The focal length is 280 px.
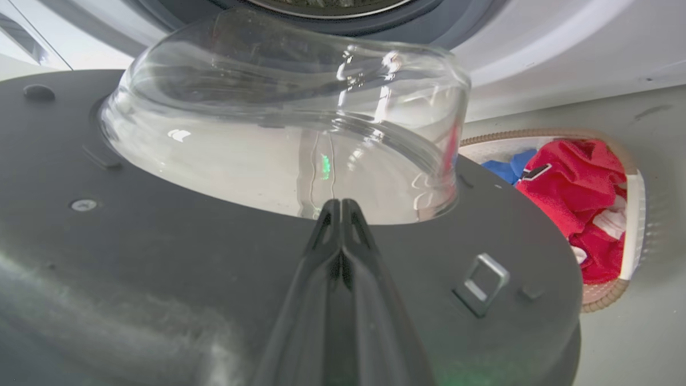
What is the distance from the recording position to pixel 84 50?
12.28 inches

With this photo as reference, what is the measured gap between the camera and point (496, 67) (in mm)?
347

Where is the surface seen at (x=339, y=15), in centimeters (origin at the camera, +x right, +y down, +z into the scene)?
(-0.6, -27.1, 42.7)

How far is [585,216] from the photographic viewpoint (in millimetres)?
377

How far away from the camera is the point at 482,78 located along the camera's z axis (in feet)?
1.212

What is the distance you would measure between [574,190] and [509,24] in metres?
0.247

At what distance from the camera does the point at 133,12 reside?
0.272 m

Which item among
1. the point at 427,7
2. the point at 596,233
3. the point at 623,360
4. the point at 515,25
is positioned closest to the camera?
the point at 515,25

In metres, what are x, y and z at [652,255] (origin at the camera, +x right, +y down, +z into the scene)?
(0.448, 0.090, 0.398)

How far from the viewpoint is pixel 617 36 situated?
248 mm

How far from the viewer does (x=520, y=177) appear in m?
0.423

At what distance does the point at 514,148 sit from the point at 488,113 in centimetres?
8.5

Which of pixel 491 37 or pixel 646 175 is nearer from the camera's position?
pixel 491 37

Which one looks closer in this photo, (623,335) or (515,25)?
(515,25)

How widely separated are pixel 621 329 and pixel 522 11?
1.619ft

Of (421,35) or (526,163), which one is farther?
(526,163)

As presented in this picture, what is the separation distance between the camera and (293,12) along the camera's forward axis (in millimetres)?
421

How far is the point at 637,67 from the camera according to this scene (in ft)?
1.002

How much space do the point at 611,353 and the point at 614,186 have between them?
283 mm

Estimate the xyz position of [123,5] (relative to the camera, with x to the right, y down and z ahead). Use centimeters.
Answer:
(-21.4, -18.3, 26.0)

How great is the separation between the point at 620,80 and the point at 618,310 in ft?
1.131

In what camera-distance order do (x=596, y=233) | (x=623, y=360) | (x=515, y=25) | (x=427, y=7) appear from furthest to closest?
1. (x=623, y=360)
2. (x=596, y=233)
3. (x=427, y=7)
4. (x=515, y=25)

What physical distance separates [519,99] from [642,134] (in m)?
0.185
